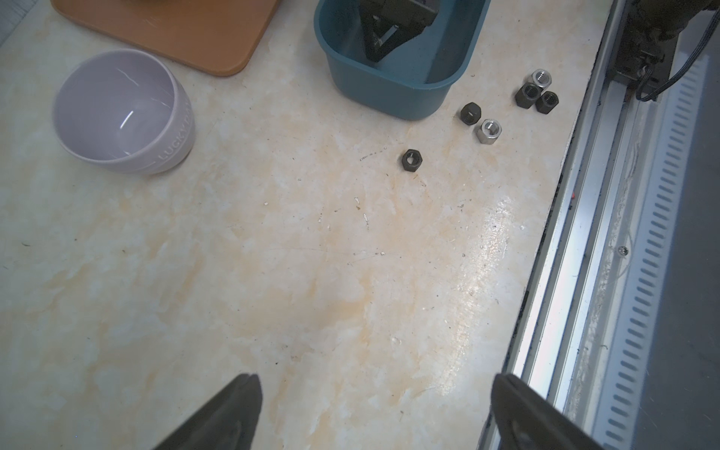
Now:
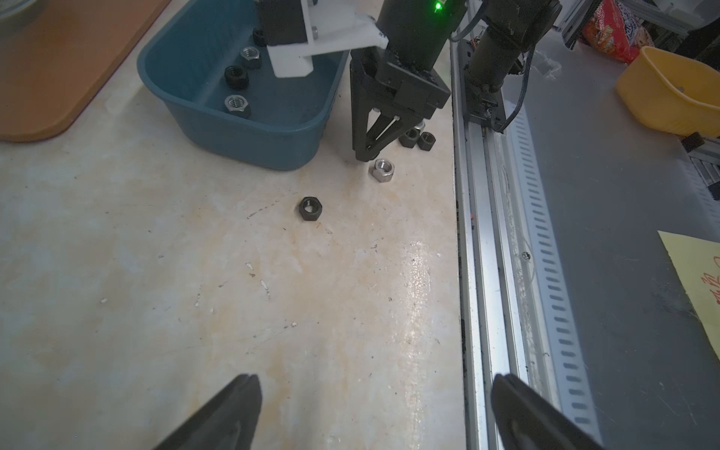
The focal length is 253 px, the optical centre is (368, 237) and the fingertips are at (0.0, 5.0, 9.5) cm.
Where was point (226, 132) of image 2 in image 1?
[357, 82]
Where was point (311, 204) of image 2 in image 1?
[413, 156]
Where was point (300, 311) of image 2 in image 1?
[389, 244]
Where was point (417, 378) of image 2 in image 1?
[470, 323]
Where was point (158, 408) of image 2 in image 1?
[293, 281]
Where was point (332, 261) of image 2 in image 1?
[421, 211]
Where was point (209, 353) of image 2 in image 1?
[324, 256]
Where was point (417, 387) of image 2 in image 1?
[469, 329]
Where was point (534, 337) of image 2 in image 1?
[597, 328]
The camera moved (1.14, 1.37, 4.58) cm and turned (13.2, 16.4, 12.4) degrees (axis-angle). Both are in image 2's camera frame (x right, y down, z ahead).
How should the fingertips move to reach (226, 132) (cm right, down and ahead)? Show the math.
Same point in image 1: (357, 82)
Lens distortion: small, but non-square pixels can throw off triangulation
Depth by eye: about 22.8 cm
Right of the camera: about -12.9 cm
Down from the camera: about -9.0 cm
Offset = (right, down, depth) - fingertips = (-12.9, -9.0, 22.8) - (0.0, 5.0, 9.5) = (-12.9, -14.0, 13.3) cm
Between the fingers? no
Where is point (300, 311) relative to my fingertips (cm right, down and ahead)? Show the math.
Same point in image 1: (389, 244)
Lens distortion: small
Corrected for the turn = (389, 244) rotated by (-13.2, -16.4, -12.4) degrees = (323, 307)
Disparity in x = 323 - 300 = 23 px
Pixels from centre = 323 - 368 = -45 px
Depth = (focal length * move right - pixels from centre * move ahead) / disparity = (253 * 1.14 - (-45) * 4.58) / 23 = (288.42 - (-206.1)) / 23 = 494.52 / 23 = 21.5 cm
Right of the camera: about -5.7 cm
Down from the camera: about 5.8 cm
Offset = (right, down, depth) - fingertips = (-5.7, 5.8, 21.5) - (0.0, 5.0, 9.5) = (-5.7, 0.8, 12.0) cm
Between the fingers? no
